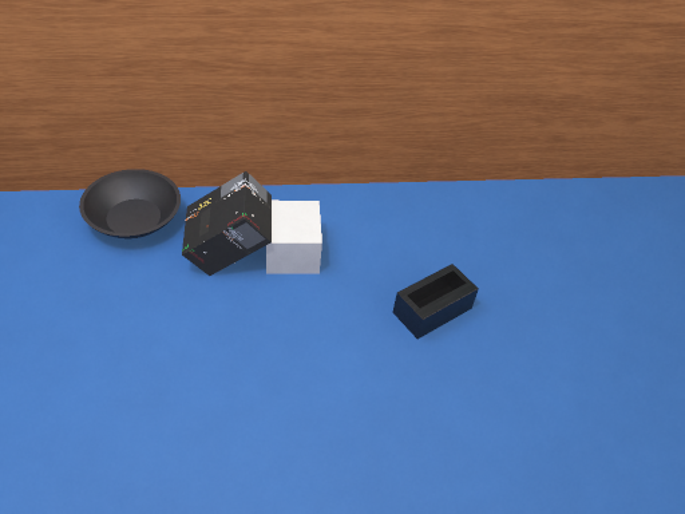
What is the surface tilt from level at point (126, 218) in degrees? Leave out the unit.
0
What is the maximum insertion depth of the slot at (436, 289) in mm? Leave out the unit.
21
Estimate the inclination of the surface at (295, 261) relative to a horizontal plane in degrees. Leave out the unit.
90
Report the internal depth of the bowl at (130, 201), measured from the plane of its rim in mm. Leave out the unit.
21
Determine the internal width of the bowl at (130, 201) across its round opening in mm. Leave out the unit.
85
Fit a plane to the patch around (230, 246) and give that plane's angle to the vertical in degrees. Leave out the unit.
0
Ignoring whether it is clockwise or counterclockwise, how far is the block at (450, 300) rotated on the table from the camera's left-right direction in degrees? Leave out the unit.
36
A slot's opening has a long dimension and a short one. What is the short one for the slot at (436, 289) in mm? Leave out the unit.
18
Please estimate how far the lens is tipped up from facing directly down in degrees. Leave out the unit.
43
